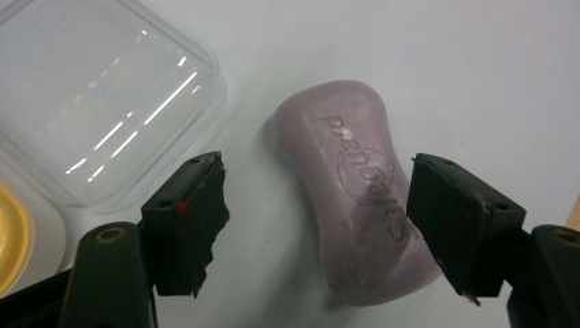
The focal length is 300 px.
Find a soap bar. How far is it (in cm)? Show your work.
Pixel: (331, 125)
Endpoints: (318, 86), (391, 300)
Size in the image = √((391 - 318)² + (300 - 86)²) = 226 px
Real size ≈ 8.8 cm
Distance = focal length · real size / size in the image = 300 · 8.8 / 226 = 11.7 cm
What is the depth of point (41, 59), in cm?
15.9
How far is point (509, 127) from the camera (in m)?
0.15
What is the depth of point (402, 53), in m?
0.16
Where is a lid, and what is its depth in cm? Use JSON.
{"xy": [114, 85], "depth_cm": 15.6}
